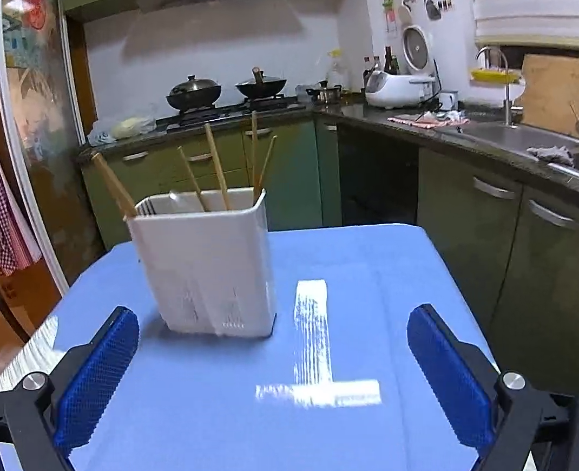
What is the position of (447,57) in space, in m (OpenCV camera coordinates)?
(0.767, -0.830, 1.297)

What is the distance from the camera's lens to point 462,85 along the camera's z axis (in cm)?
126.6

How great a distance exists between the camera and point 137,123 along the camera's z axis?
65.74 inches

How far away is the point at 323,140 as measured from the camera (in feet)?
5.451

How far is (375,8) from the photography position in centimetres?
160.4

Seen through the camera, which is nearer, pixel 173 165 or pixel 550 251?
pixel 550 251

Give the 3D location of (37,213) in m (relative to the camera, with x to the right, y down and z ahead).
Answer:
(-0.928, -0.073, 0.977)

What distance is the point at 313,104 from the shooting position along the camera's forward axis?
179.6cm

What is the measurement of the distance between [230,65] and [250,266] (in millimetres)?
2001

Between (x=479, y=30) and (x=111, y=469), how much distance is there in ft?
5.831

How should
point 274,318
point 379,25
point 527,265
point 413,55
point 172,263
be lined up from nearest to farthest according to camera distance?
point 172,263
point 274,318
point 527,265
point 413,55
point 379,25

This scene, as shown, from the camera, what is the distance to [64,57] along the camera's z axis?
1333 mm

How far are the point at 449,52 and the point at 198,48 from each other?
149.1 centimetres

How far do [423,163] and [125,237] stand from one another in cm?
152.9

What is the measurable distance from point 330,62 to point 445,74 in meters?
1.000

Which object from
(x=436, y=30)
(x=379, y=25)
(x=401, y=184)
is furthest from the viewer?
(x=379, y=25)

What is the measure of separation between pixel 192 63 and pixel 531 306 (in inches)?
83.85

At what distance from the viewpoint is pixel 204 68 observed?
6.227 ft

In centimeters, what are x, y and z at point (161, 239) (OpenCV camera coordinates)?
(-12.7, 0.5, 31.4)

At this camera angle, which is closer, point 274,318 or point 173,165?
point 274,318

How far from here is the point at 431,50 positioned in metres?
1.305

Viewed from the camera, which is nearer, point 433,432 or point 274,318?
point 433,432

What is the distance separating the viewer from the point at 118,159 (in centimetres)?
150.4
